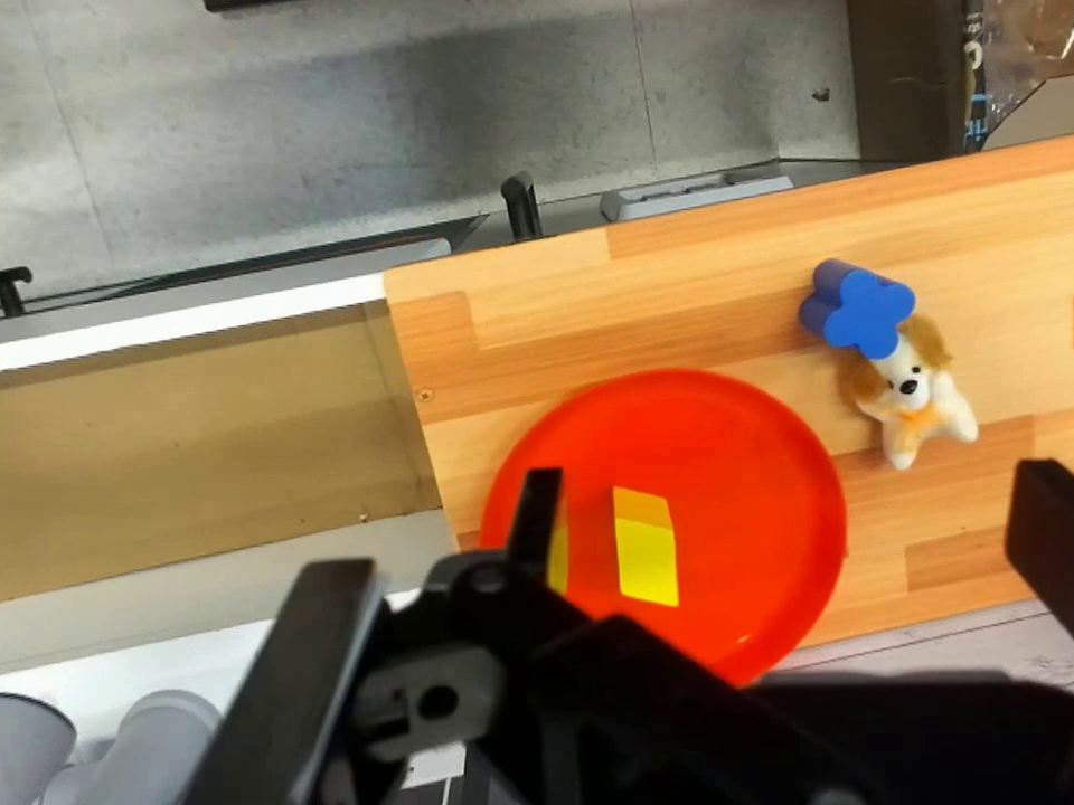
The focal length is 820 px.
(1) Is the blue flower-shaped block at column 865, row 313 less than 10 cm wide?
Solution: yes
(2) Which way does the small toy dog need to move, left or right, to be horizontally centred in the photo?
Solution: left
